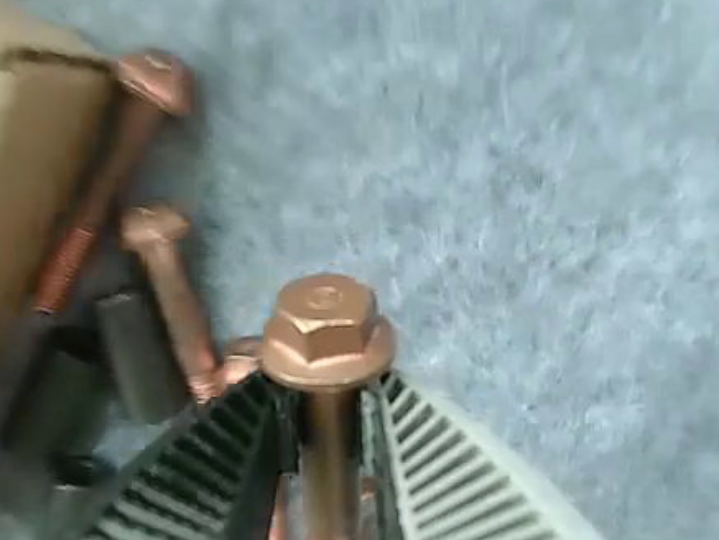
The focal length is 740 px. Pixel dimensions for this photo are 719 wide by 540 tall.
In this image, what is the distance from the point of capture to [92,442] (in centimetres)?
21.0

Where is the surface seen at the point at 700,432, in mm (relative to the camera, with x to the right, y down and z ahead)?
(88, 42, 193)

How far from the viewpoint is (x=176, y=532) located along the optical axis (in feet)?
0.293

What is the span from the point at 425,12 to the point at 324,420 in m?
0.102

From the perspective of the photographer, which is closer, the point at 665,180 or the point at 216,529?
the point at 216,529

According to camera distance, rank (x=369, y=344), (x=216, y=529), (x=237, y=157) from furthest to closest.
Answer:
(x=237, y=157), (x=369, y=344), (x=216, y=529)

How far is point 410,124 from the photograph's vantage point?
18.0 centimetres

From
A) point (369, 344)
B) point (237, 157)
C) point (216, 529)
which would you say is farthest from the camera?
point (237, 157)

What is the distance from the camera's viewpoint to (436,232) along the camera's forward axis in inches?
7.34

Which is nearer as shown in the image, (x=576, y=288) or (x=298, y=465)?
(x=298, y=465)

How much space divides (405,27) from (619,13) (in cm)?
4.9

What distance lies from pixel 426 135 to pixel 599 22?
1.83 inches

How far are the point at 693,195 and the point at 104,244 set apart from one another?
14.8cm

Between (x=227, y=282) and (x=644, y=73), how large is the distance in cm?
11.4

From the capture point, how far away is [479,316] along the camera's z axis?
0.626 feet

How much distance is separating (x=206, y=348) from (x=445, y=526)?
11.5 centimetres

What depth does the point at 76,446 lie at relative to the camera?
211 mm

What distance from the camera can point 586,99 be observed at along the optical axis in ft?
0.574

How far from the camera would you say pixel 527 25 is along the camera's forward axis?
0.172 meters

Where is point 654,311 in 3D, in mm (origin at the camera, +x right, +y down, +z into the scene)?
(74, 10, 187)

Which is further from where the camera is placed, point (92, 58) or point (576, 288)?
point (576, 288)

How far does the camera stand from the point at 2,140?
0.467 ft

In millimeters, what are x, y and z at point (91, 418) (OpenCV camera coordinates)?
(-75, 42, 208)
